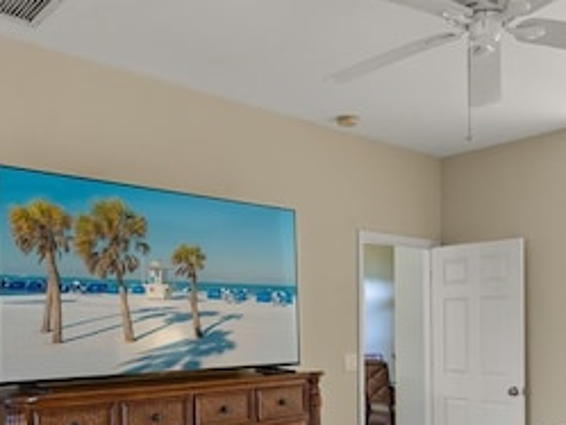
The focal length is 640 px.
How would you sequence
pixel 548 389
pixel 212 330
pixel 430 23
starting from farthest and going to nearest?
pixel 548 389 → pixel 212 330 → pixel 430 23

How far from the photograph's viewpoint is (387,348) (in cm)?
810

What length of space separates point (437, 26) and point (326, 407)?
2435mm

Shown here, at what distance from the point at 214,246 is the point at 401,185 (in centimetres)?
188

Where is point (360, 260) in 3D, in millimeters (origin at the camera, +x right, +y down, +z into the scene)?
(562, 358, 4473)

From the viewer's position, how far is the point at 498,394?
14.2 feet

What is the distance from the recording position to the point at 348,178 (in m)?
4.53

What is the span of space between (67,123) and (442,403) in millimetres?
3251

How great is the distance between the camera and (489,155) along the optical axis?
4824 millimetres

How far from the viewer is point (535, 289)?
171 inches

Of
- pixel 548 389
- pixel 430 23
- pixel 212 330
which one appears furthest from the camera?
pixel 548 389

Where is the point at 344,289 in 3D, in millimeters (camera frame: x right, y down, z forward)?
(437, 550, 4339)

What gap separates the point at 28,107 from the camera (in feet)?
10.8

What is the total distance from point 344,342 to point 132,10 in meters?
2.41

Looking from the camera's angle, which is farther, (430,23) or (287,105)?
(287,105)

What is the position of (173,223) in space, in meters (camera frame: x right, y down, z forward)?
(-0.54, 0.09, 3.41)

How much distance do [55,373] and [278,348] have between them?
1288 millimetres

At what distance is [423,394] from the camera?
16.4ft

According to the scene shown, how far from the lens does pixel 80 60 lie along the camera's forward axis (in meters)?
3.47

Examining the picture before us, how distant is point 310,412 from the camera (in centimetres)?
348

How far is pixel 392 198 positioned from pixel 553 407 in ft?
6.23

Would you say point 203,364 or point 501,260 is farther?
point 501,260

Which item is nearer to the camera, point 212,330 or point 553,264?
point 212,330
